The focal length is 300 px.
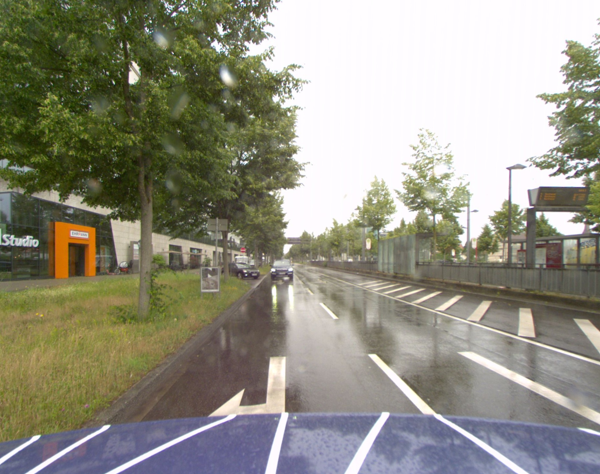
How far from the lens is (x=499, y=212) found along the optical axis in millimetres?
26922

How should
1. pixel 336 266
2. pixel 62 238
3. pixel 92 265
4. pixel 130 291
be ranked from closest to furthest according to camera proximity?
pixel 130 291
pixel 62 238
pixel 92 265
pixel 336 266

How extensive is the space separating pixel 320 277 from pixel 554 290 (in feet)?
60.3

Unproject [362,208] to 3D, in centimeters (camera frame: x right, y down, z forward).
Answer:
(556, -245, 2775)

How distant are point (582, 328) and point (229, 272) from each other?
14.1 m

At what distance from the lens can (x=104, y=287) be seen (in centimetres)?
1285

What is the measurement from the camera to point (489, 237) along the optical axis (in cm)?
4752

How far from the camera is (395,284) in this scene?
1836 centimetres

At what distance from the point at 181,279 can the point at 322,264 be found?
43.3 meters

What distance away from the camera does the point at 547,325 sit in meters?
9.32

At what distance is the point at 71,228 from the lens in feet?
70.0

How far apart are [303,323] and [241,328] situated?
5.47 ft

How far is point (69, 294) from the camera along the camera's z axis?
998cm

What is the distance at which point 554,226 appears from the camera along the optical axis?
37.7 meters

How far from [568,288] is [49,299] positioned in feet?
51.7

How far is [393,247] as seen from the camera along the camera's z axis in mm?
22024

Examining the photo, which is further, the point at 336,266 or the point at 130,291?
the point at 336,266

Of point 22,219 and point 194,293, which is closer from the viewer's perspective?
point 194,293

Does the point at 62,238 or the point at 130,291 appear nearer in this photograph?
the point at 130,291

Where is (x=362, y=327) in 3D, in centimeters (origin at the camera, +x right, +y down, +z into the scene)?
(150, 223, 723)

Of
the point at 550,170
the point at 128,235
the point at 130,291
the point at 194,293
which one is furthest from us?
the point at 128,235

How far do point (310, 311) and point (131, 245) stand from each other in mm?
26995

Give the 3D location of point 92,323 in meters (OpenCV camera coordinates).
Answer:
(-4.73, 1.97, 6.37)
